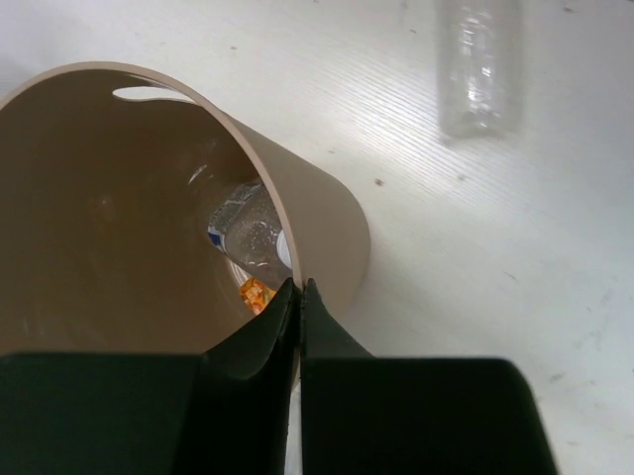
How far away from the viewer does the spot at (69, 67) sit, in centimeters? Depth: 16.4 cm.
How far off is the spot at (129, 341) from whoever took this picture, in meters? It's 0.256 m away.
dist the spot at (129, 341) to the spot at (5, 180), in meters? Around 0.120 m, point to point.
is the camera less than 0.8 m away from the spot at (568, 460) Yes.
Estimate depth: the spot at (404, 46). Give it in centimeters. Approximately 35.4 cm.
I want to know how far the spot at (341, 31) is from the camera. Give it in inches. It's 14.6 in away.
